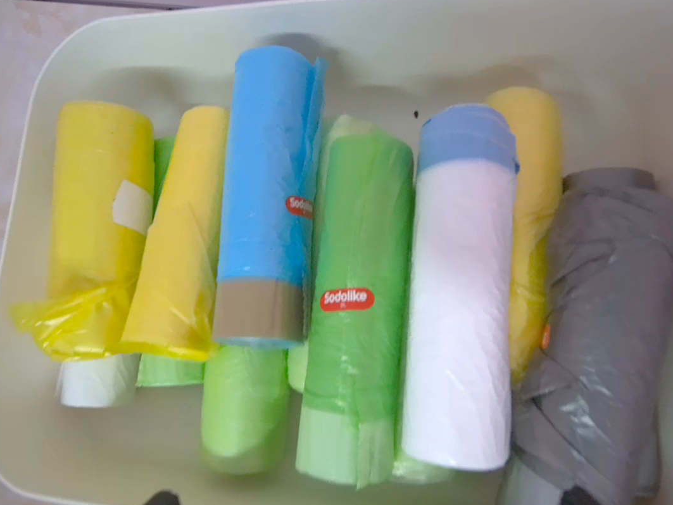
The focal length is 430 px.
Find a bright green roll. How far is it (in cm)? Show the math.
Pixel: (356, 341)
Edge pixels: (313, 303), (404, 313)
Apparent size = sqrt((404 - 313)**2 + (313 - 303)**2) = 92 px
Real size ~ 4.3 cm
Depth = focal length * real size / apparent size = 430 * 4.3 / 92 = 20.1 cm
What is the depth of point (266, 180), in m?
0.21
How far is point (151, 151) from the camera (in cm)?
26.0
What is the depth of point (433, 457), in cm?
17.5
